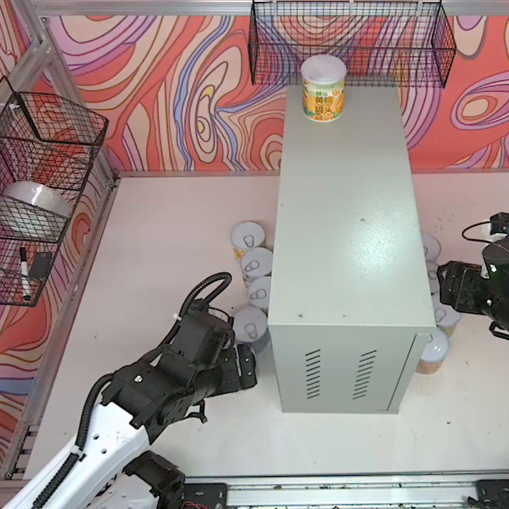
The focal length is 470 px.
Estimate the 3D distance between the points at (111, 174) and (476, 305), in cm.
99.0
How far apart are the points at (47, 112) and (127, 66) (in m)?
0.191
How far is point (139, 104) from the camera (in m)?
1.110
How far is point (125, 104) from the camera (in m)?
1.109
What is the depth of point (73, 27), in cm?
96.7
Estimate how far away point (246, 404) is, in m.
0.858
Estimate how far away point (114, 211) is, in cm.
116.3
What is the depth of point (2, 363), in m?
0.838
